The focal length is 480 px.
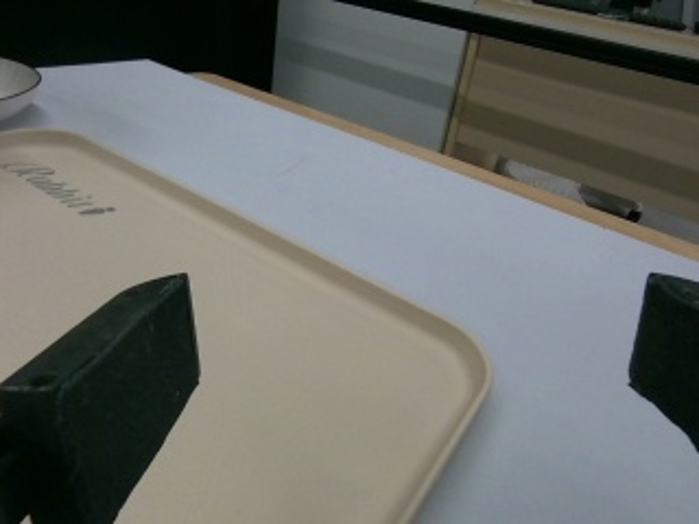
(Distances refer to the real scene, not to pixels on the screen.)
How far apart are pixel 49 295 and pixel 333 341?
135 millimetres

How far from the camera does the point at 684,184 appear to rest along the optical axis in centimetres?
113.8

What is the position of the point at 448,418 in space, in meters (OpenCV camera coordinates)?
(0.041, 0.064, 0.194)

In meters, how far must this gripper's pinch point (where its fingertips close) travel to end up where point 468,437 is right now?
0.106

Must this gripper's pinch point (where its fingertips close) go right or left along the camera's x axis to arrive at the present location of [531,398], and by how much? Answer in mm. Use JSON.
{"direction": "right", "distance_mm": 68}

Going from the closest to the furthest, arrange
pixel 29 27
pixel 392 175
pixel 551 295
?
pixel 551 295 < pixel 392 175 < pixel 29 27

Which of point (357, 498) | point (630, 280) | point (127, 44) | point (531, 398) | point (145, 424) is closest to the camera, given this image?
point (145, 424)

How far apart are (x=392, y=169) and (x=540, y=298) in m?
0.197

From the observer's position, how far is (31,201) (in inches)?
11.76

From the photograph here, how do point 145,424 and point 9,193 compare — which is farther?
point 9,193

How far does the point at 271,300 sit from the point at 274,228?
8.0 cm

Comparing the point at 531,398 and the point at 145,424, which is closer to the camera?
the point at 145,424

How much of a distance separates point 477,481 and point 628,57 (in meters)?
1.010

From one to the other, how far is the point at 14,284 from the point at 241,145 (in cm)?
23.9

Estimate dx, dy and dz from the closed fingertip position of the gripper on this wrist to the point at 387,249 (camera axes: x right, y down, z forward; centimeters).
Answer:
(1.1, -1.4, 19.4)

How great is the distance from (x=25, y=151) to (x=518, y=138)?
1.264 meters

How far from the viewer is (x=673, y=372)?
0.084 m

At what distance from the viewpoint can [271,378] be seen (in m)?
0.202

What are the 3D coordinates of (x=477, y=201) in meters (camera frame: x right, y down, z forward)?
(0.106, -0.050, 0.389)

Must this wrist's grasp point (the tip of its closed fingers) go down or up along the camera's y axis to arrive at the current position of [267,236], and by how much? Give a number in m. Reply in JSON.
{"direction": "up", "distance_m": 0.021}

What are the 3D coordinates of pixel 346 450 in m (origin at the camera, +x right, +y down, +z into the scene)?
(-0.001, 0.070, 0.176)

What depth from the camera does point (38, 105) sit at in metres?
0.447

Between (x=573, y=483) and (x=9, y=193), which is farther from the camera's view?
(x=9, y=193)

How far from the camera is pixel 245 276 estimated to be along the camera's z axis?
261mm

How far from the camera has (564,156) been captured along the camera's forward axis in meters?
1.293

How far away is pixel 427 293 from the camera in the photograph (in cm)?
27.0

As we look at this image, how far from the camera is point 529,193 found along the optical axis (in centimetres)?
46.4
